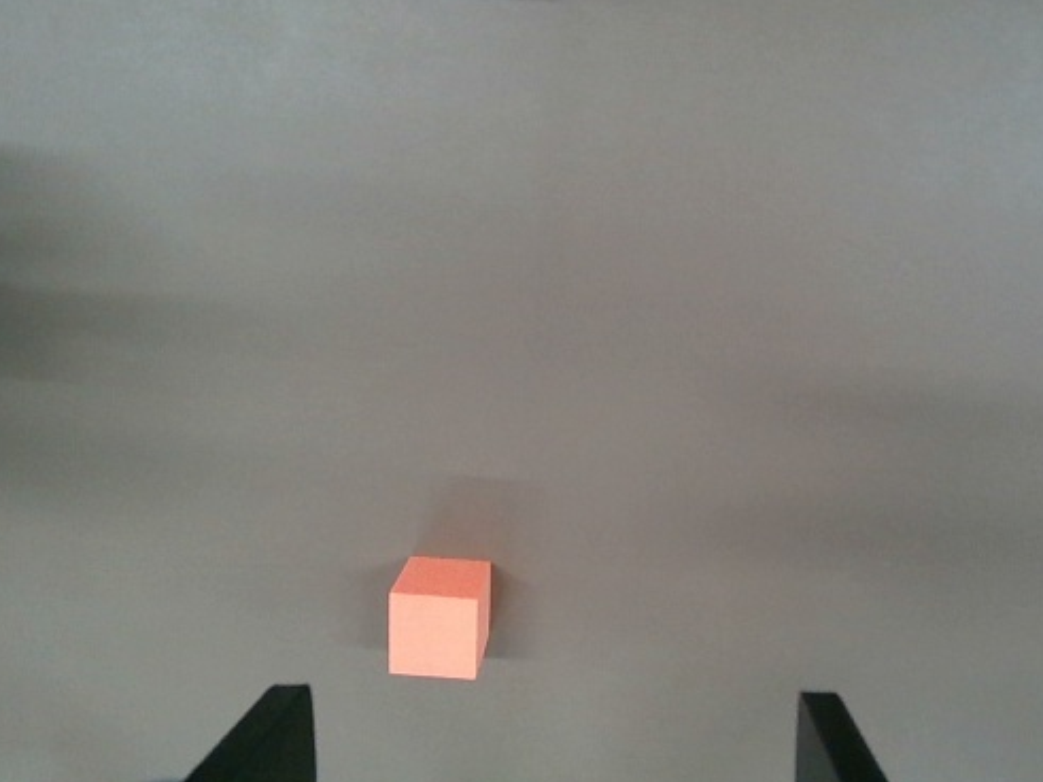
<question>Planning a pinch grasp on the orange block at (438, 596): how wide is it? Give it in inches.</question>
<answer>about 2.6 inches</answer>
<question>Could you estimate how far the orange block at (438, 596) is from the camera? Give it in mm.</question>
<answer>about 555 millimeters</answer>
